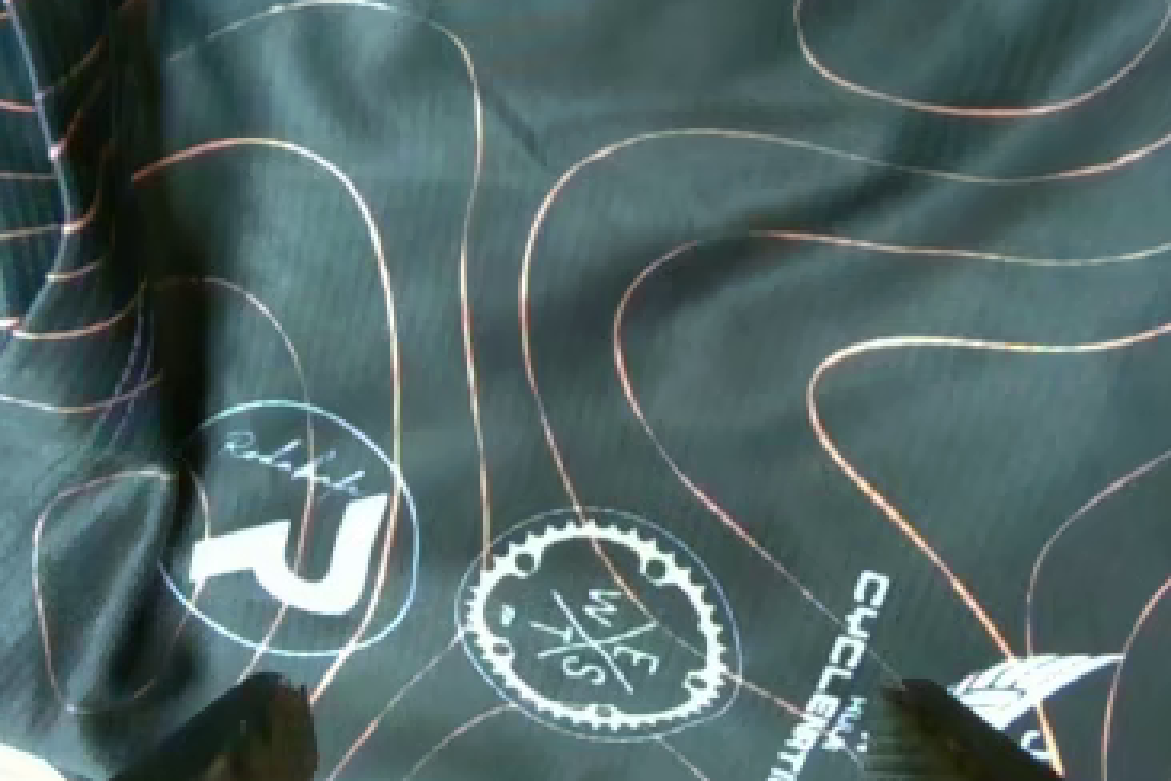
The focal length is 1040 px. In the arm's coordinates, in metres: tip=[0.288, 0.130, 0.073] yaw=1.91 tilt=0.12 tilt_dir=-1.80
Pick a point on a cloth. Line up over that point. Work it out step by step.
Cloth: at (635, 264)
Going straight down, the gripper lands at: (632, 439)
Offset right in the picture ≈ -0.001 m
Offset up in the picture ≈ 0.026 m
Picture right, in the arm's axes = (cos(yaw), sin(yaw)) = (cos(1.91), sin(1.91)) = (-0.333, 0.943)
Picture up, in the arm's axes = (-sin(yaw), cos(yaw)) = (-0.943, -0.333)
Move = offset right · picture right + offset up · picture up = -0.001 · (-0.333, 0.943) + 0.026 · (-0.943, -0.333) = (-0.024, -0.010) m
Goal = tip + move = (0.288, 0.130) + (-0.024, -0.010) = (0.264, 0.120) m
Length of the move = √((-0.024)² + (-0.010)²) = 0.026 m
Lined up before the move (within 0.02 m)? 0.026 ≥ 0.02, so no
